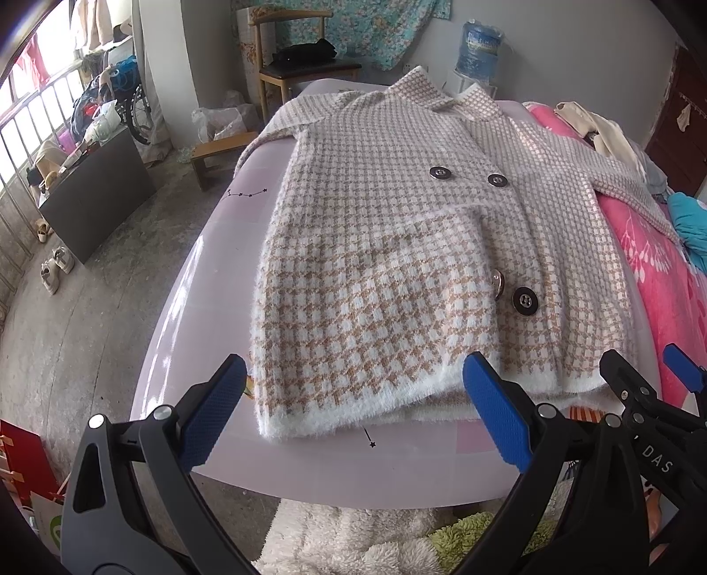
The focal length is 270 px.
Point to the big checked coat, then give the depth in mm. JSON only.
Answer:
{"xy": [397, 247], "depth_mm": 238}

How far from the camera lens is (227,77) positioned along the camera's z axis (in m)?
1.160

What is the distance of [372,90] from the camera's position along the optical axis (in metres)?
0.531

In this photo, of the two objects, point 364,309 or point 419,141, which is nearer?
point 364,309

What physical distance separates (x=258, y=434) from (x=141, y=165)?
1356 mm

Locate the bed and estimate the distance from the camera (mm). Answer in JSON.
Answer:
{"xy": [212, 274], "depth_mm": 237}

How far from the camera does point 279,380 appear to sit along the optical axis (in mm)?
176

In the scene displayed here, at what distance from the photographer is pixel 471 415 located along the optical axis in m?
0.177

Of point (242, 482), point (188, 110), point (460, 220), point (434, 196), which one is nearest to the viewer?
point (242, 482)

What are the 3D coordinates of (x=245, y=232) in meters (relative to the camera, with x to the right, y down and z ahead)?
(-0.113, -0.051, 0.263)

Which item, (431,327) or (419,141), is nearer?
(431,327)

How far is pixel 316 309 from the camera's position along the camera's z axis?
20.7 cm

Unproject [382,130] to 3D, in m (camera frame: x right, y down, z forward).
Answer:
(0.042, -0.234, 0.373)

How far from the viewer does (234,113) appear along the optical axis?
1.131 m

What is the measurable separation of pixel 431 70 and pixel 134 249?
1.993 m

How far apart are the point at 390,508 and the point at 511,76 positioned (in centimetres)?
222.9

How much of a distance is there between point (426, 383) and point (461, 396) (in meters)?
0.032

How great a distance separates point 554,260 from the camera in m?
0.238

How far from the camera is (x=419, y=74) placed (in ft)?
1.489
